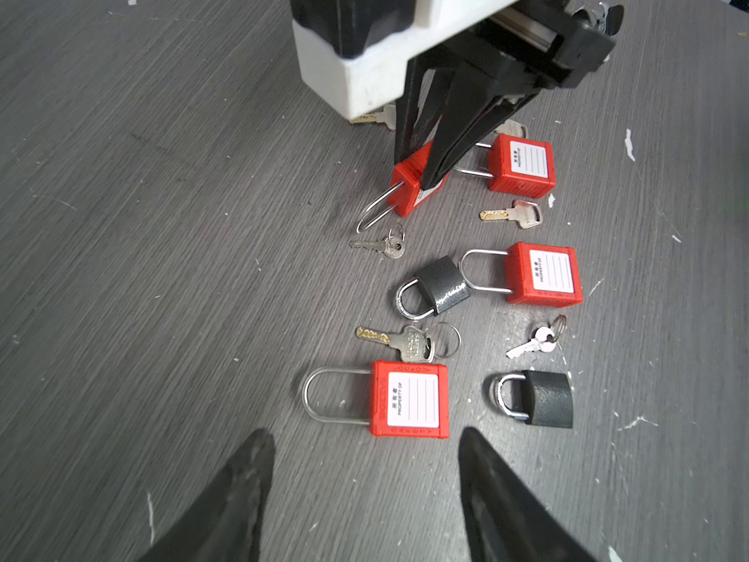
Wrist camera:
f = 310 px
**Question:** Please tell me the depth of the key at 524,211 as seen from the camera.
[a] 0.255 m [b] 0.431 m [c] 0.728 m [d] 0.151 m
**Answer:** a

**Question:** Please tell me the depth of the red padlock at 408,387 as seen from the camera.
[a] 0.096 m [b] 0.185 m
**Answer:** b

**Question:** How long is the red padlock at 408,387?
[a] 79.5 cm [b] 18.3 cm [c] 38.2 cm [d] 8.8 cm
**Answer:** d

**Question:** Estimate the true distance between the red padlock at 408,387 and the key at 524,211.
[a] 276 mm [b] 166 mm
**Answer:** b

